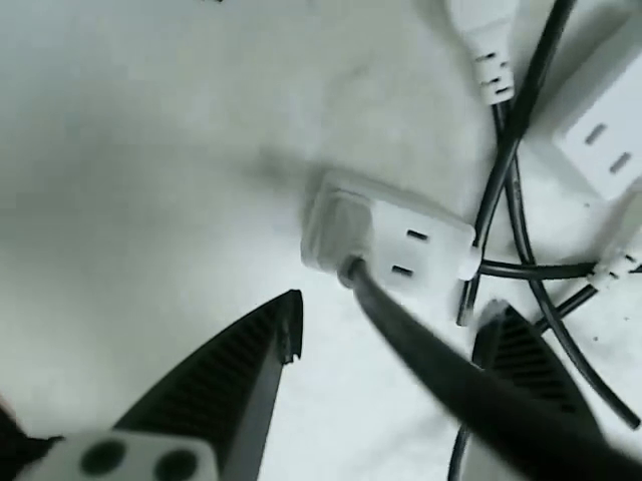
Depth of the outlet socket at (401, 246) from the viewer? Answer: Around 14.5 centimetres.
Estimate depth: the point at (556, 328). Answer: Around 16.1 centimetres.
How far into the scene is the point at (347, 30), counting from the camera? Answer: Around 13.5 centimetres.
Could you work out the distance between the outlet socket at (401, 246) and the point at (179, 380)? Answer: Around 8.0 centimetres.
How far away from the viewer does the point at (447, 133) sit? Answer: Around 14.7 centimetres.
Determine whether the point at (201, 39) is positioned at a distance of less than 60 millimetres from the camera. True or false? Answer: False.
